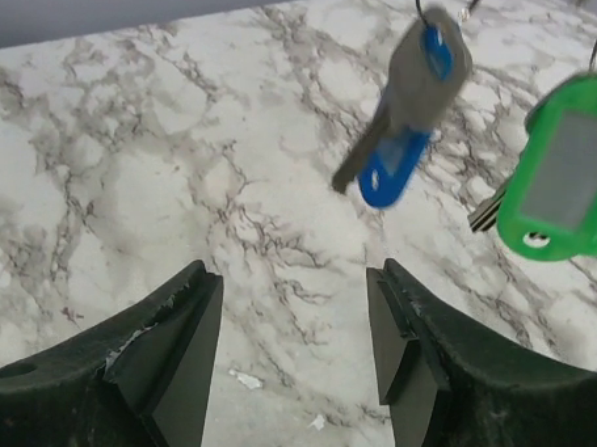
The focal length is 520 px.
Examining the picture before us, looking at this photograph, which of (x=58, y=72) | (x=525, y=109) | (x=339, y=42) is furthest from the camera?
(x=339, y=42)

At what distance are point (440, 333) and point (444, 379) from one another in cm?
1.9

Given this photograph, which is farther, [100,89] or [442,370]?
[100,89]

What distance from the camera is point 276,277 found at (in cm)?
32.0

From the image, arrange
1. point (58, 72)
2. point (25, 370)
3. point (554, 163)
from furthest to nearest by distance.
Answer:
point (58, 72)
point (554, 163)
point (25, 370)

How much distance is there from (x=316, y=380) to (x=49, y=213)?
21.9 centimetres

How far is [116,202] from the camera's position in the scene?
0.365 meters

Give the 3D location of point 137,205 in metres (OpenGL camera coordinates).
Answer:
(-0.113, 0.013, -0.363)

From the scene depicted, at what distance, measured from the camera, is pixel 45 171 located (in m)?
0.388

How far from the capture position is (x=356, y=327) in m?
0.295

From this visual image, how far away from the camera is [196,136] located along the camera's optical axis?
42.1 cm

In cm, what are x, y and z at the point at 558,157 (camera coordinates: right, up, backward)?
(5.7, 1.4, -11.0)

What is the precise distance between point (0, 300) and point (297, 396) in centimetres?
18.3

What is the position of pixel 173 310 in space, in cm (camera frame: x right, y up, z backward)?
(-2.5, -1.8, -10.6)

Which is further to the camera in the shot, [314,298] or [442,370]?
[314,298]

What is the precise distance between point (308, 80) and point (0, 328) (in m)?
0.329

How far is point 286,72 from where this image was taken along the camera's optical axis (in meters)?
0.498

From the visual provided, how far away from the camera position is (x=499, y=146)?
0.421 metres

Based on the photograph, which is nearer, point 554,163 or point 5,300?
point 554,163

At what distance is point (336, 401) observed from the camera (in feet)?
0.864

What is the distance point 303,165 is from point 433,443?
33.3cm

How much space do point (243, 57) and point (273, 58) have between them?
31 millimetres

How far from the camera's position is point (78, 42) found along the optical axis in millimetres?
537
